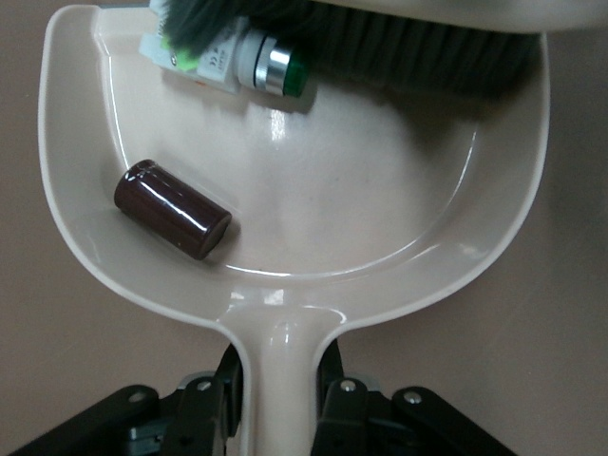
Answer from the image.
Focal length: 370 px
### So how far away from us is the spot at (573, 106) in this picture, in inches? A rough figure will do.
8 inches

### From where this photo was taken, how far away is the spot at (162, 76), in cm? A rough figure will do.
20 centimeters

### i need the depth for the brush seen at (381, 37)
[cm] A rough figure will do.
17 centimeters

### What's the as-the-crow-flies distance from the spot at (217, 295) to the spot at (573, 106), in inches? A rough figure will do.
8 inches

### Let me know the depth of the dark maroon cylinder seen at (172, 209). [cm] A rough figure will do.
18 centimeters

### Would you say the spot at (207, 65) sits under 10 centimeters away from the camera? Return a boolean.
false

